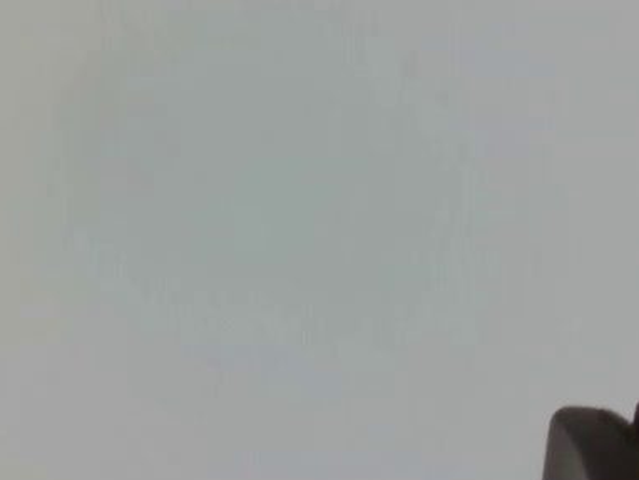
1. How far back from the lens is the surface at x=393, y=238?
around 496 millimetres
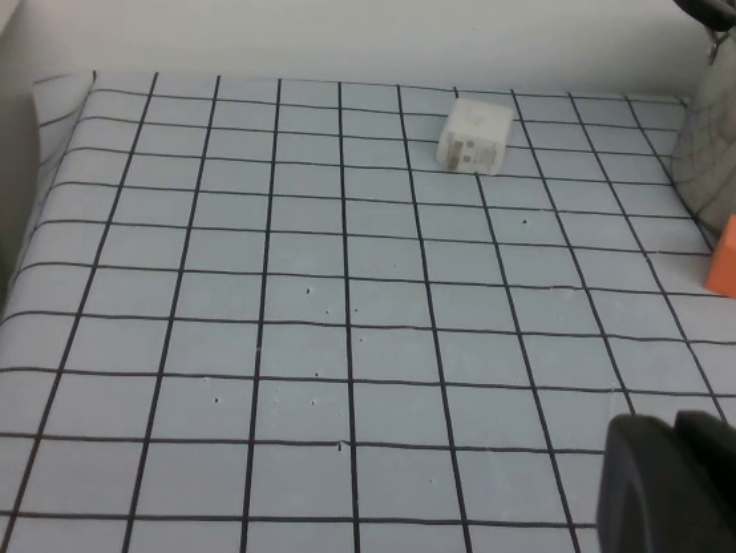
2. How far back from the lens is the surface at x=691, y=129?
around 584 millimetres
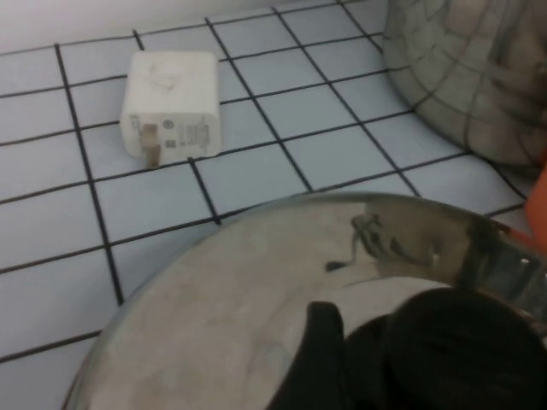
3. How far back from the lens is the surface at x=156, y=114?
around 279 millimetres
